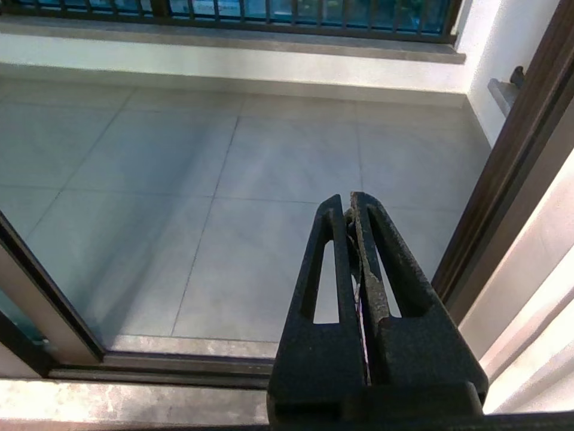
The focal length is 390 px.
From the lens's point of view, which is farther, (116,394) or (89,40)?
(89,40)

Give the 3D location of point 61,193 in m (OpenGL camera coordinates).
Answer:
(-0.869, 0.085, -1.538)

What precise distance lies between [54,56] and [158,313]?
159.0cm

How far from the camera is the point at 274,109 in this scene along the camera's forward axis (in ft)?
6.34

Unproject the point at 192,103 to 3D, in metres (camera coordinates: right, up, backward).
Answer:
(-0.475, 0.565, -1.968)

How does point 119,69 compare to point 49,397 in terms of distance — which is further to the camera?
point 119,69

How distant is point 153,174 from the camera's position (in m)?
1.61

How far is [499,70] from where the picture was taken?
5.586ft

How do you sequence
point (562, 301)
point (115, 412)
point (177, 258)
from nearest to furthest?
1. point (562, 301)
2. point (115, 412)
3. point (177, 258)

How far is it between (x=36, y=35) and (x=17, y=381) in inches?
66.28

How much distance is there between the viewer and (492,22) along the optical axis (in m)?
1.76

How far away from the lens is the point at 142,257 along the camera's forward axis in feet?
4.38

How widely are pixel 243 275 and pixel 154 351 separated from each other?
1.133 ft

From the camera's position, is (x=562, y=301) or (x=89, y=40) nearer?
(x=562, y=301)

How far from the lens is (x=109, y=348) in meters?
1.12

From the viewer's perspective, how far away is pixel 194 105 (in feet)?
6.40

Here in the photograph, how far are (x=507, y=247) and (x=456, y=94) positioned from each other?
69.24 inches

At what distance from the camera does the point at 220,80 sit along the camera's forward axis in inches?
80.15

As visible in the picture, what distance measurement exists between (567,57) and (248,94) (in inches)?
69.87

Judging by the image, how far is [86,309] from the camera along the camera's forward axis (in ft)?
3.95

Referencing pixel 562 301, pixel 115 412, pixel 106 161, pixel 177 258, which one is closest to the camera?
pixel 562 301

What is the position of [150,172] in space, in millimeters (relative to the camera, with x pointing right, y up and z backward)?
(-559, 177, -1618)

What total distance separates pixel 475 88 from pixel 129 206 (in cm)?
176.3
